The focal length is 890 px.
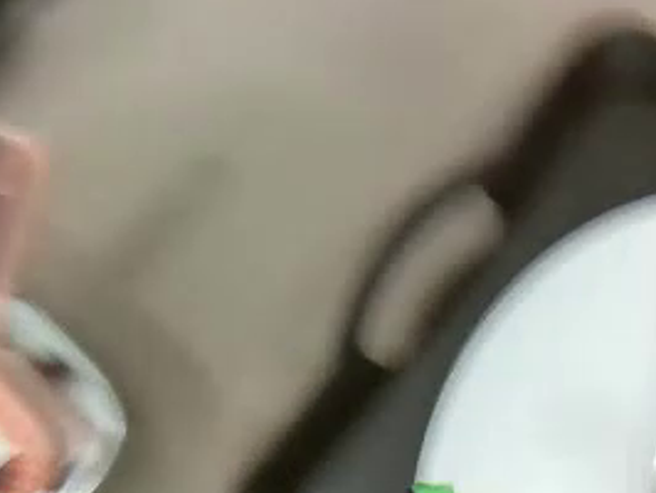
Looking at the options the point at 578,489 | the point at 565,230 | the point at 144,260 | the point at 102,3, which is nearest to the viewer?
the point at 578,489

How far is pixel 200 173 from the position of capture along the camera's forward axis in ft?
1.392

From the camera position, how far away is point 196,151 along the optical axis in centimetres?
42.8

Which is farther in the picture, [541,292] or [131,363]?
[131,363]

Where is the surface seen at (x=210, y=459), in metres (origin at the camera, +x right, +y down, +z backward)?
(-0.050, 0.094, -0.386)

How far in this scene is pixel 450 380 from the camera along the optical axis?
37.4 centimetres

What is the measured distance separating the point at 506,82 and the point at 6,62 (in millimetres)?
268

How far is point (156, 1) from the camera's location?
457 mm

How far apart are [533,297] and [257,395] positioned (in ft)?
0.418

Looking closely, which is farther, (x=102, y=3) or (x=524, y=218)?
(x=102, y=3)

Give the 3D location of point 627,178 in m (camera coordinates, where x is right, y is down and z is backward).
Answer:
(0.133, -0.030, -0.382)

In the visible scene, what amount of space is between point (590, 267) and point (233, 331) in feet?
0.521

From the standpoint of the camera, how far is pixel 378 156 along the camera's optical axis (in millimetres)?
409

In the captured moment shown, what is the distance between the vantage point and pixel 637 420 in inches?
13.74

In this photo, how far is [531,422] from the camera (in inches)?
13.66

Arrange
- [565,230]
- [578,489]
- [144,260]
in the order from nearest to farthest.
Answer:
1. [578,489]
2. [565,230]
3. [144,260]

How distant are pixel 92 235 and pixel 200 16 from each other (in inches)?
4.97

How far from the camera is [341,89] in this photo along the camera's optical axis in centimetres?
42.2

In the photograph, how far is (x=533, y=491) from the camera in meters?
0.341

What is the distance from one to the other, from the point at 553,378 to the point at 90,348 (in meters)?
0.212

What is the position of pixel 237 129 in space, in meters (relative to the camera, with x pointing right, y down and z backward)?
(-0.042, -0.056, -0.427)

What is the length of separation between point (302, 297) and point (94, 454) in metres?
0.116
